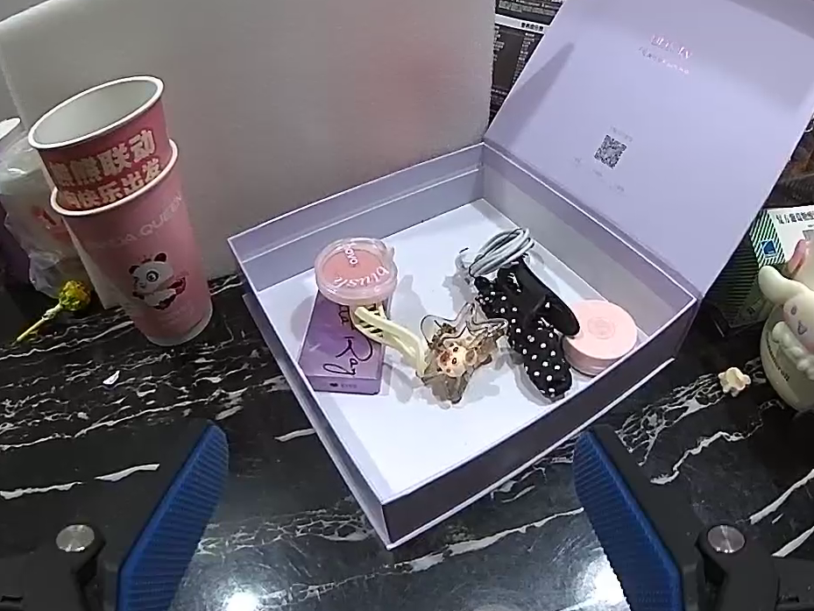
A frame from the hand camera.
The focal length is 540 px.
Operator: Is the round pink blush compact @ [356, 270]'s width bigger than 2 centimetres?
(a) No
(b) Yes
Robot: b
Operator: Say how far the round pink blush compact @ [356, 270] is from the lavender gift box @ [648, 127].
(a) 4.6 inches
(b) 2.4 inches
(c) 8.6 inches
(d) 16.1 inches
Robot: c
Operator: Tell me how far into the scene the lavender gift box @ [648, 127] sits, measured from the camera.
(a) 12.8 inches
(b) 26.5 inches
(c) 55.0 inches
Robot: a
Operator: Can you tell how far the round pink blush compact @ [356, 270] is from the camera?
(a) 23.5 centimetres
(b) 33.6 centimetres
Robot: b
